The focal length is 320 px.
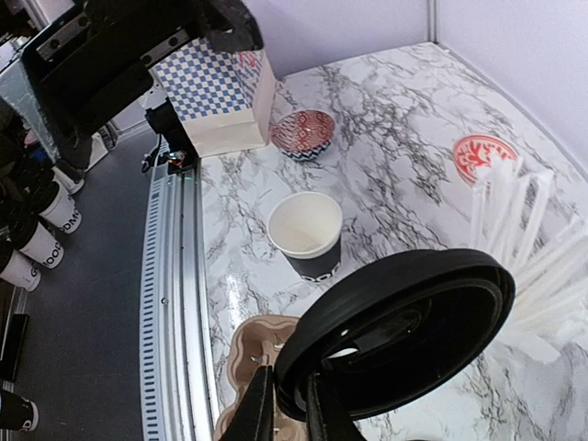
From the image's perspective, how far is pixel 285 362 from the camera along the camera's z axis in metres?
0.086

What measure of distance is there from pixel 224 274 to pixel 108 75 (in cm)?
36.6

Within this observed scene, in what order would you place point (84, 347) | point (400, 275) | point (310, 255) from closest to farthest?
point (400, 275) < point (310, 255) < point (84, 347)

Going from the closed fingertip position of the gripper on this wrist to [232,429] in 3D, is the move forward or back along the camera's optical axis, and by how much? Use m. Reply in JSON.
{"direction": "back", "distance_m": 0.034}

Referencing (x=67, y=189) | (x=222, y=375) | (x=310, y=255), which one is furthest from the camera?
(x=67, y=189)

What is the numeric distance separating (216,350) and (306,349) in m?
0.369

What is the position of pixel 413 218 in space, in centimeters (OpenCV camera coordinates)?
(19.3, 0.0, 45.6)

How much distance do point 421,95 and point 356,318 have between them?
690 mm

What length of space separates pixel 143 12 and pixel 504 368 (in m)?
0.483

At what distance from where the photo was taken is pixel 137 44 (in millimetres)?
149

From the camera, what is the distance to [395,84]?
0.677 meters

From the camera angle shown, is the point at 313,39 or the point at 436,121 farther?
the point at 313,39

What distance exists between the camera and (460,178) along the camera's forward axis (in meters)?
0.475

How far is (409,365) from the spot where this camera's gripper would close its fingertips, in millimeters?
68

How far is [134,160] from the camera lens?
2.444 feet

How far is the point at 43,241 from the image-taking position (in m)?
0.548

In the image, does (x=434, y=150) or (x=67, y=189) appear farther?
(x=67, y=189)

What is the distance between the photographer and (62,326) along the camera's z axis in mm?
487

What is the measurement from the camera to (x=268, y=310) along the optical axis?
0.424 metres

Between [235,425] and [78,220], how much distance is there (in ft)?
2.511

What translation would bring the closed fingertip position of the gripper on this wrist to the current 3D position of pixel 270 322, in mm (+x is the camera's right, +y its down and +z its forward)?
(-21, 73, 275)

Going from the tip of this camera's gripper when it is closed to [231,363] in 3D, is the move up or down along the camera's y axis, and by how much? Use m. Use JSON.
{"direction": "down", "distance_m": 0.120}

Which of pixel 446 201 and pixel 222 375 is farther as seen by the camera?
pixel 446 201

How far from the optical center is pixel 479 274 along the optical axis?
0.275 feet

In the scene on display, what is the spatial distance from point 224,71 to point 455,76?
0.552 m

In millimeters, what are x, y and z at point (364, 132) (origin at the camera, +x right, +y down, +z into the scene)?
(152, -168, 595)

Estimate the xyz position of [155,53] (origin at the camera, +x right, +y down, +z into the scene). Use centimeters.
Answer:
(-7.8, -9.8, 16.0)
